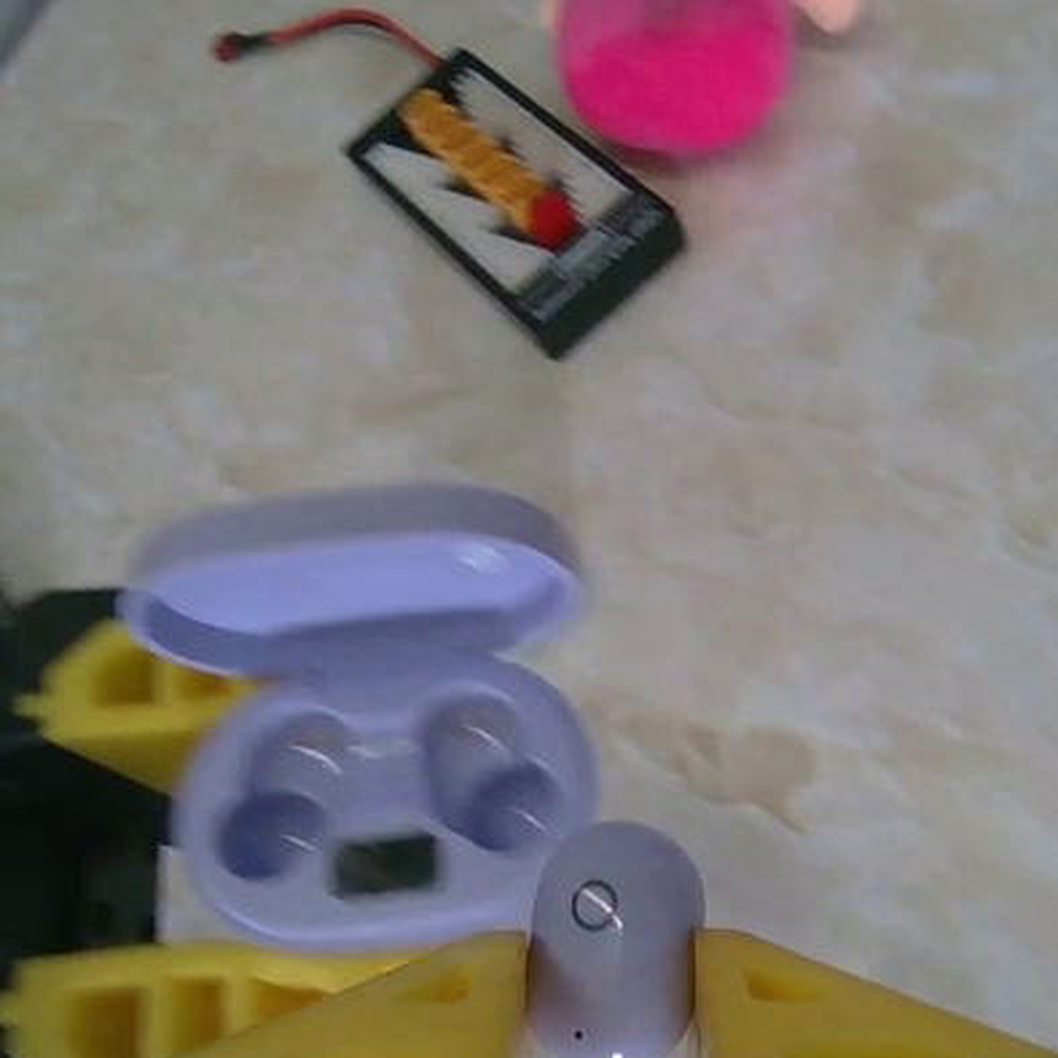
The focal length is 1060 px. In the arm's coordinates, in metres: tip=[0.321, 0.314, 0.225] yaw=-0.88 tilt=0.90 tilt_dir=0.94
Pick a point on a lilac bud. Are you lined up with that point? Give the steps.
Lilac bud: at (608, 968)
Where the gripper would land if lowered vertically: (609, 987)
Offset right in the image: about 0.001 m
Offset up in the image: about 0.002 m
Image right, in the arm's axes = (cos(yaw), sin(yaw)) = (cos(-0.88), sin(-0.88)) = (0.637, -0.771)
Image up, in the arm's axes = (-sin(yaw), cos(yaw)) = (0.771, 0.637)
Move = offset right * image right + offset up * image up = 0.001 * (0.637, -0.771) + 0.002 * (0.771, 0.637) = (0.002, 0.001) m
Goal = tip + move = (0.321, 0.314) + (0.002, 0.001) = (0.323, 0.315) m
Length of the move = sqrt(0.002^2 + 0.001^2) = 0.002 m
Lined up (within 0.02 m)? 0.002 < 0.02, so yes
